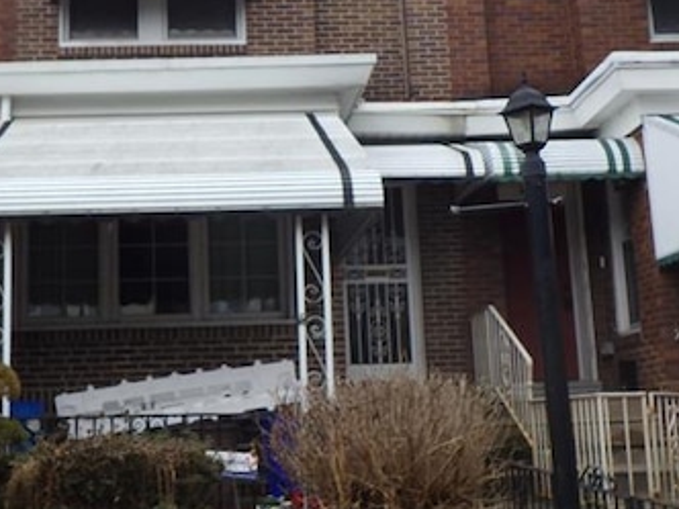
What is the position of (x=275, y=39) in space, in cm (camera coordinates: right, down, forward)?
(-81, -269, 1358)

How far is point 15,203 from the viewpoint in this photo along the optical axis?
961 cm

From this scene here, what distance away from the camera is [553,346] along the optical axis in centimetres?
571

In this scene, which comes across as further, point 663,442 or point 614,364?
point 614,364

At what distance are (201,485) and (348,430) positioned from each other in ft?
5.89

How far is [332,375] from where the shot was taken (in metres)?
9.85

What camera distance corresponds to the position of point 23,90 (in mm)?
12036

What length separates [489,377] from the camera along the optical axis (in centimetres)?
1266

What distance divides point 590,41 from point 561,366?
914 centimetres

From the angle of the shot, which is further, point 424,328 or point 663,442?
point 424,328

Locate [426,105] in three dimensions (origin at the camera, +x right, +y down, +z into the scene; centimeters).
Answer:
(106, -185, 1356)

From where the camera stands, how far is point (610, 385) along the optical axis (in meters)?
13.8

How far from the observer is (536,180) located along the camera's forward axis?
5860 mm

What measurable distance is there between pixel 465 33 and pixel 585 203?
267 cm

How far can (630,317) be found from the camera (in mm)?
13323

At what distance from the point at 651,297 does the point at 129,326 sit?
5.85 metres

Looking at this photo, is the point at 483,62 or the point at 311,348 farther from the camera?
the point at 483,62

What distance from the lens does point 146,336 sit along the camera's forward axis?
1256 centimetres

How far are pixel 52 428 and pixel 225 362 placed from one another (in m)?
2.62

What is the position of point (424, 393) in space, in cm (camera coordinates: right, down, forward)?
(59, 98, 784)

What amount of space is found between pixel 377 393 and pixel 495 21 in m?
7.96
